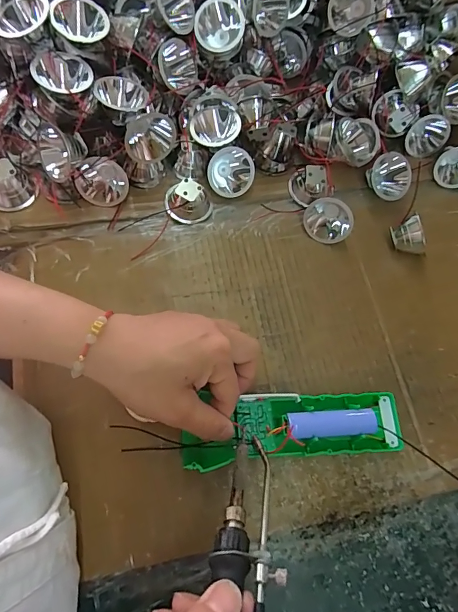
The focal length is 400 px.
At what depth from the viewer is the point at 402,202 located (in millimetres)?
373

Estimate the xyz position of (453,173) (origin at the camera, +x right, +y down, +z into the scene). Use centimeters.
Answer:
(21.8, -12.9, 38.0)

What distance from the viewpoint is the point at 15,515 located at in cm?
20.7

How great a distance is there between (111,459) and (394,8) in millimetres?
431

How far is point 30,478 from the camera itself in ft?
0.738

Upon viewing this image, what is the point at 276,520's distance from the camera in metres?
0.292

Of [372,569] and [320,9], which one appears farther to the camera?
[320,9]

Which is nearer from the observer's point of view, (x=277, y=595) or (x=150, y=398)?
(x=150, y=398)

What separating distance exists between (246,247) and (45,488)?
233 millimetres

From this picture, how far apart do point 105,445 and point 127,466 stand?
2.3cm

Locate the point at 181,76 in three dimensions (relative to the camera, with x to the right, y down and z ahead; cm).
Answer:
(-4.1, -20.1, 34.2)

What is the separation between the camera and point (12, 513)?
206 millimetres

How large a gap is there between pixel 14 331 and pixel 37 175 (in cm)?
17.0

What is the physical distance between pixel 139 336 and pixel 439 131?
0.336 m

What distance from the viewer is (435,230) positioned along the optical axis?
369 millimetres

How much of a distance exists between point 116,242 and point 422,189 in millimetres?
295

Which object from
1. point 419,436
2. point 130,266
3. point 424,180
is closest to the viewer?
point 419,436

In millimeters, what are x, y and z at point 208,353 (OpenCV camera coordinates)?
(-12, 29, 248)

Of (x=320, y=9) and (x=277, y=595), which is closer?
(x=277, y=595)

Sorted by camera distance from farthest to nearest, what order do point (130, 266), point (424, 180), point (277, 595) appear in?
point (424, 180) → point (130, 266) → point (277, 595)

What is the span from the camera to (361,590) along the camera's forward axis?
282 millimetres

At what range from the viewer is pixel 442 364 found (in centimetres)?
32.9

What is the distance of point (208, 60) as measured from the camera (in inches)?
13.58
